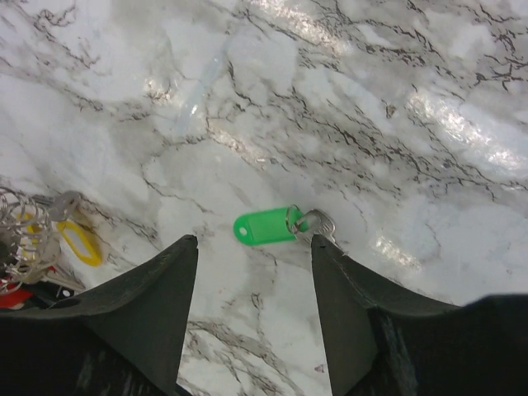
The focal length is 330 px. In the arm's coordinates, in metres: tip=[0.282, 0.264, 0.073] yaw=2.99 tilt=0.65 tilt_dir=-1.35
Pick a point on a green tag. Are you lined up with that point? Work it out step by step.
Green tag: pixel (257, 227)
Going straight down, the gripper lands at: (280, 206)
Gap right in the picture ≈ -0.016 m
Gap up in the picture ≈ -0.016 m
Picture right, in the arm's axes = (cos(yaw), sin(yaw)) = (cos(2.99), sin(2.99)) = (-0.989, 0.151)
Picture up, in the arm's axes = (-sin(yaw), cos(yaw)) = (-0.151, -0.989)
Move = gap right × picture right + gap up × picture up = -0.016 × (-0.989, 0.151) + (-0.016) × (-0.151, -0.989) = (0.018, 0.013) m
Goal = tip + move = (0.282, 0.264) + (0.018, 0.013) = (0.300, 0.277) m
Length of the move = √(0.018² + 0.013²) = 0.022 m
Lined up (within 0.02 m)? 0.022 ≥ 0.02, so no
